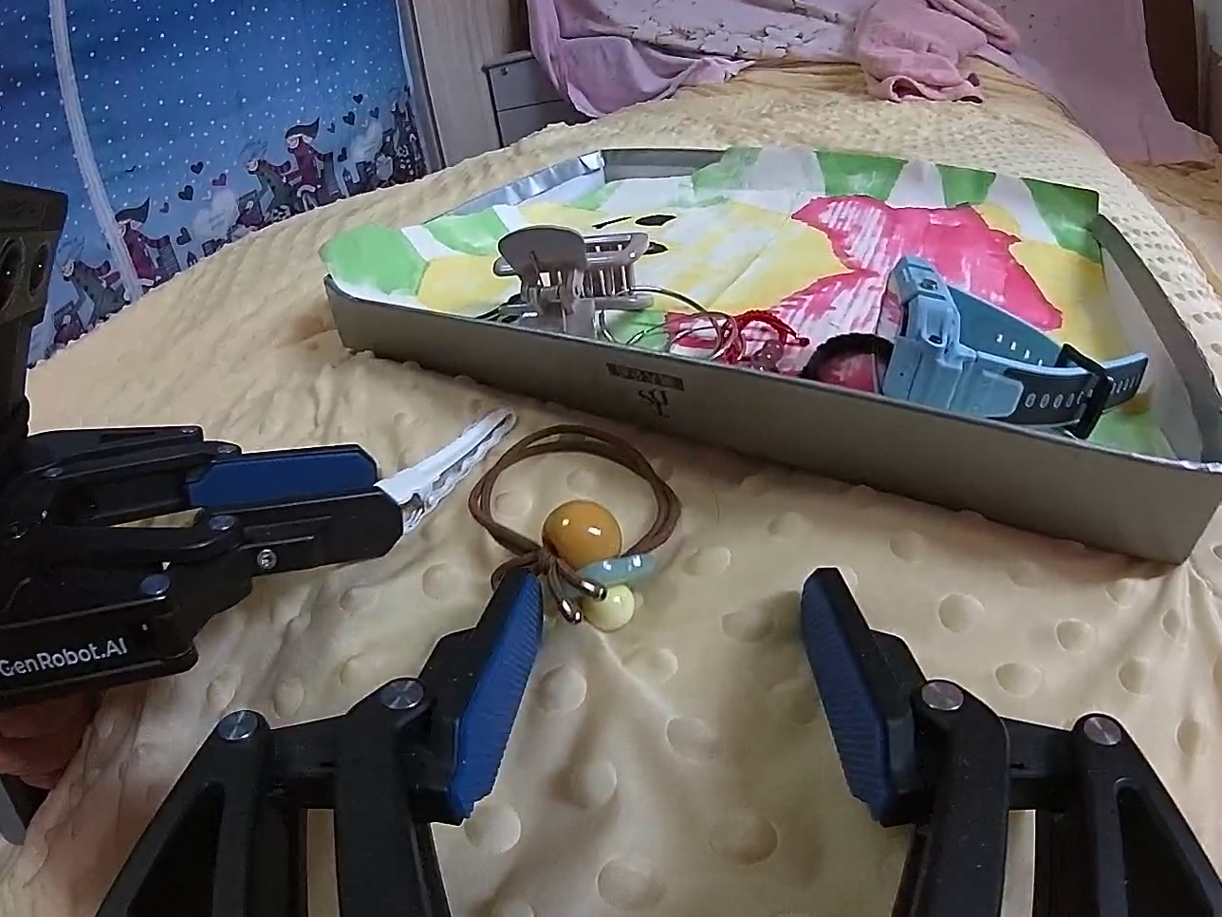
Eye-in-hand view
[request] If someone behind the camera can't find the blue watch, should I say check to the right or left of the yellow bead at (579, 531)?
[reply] right
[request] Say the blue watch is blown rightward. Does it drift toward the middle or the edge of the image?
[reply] the edge
